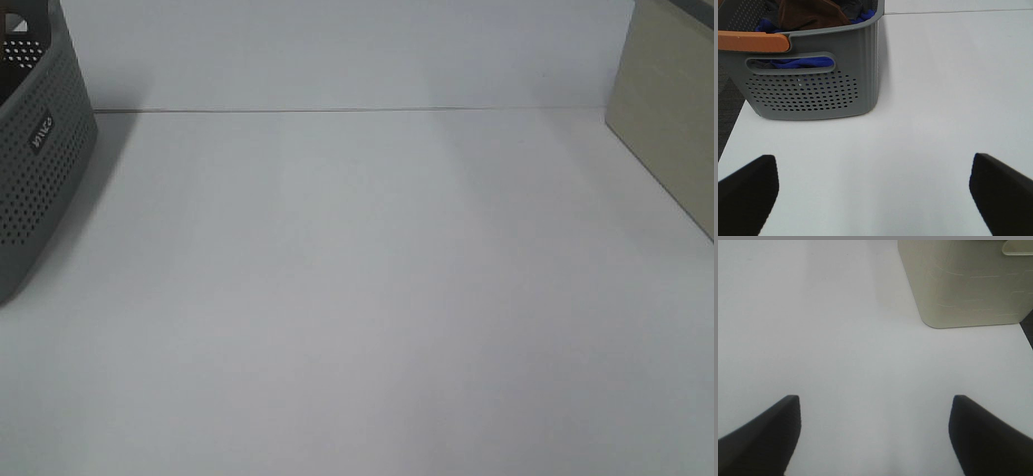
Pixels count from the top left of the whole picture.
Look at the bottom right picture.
**Question:** Using the camera on my hand, how far up or down is the beige bin at (964, 281) from where I point, in centimetres? Use signs: + is up.
**Answer:** 3.6

**Question:** How far should I advance the hand so its fingertips are level with the beige bin at (964, 281), in centimetres?
**Answer:** 26.9

**Question:** what sideways move puts the gripper in line with the beige bin at (964, 281), in centimetres? Positive means left.
**Answer:** -13.5

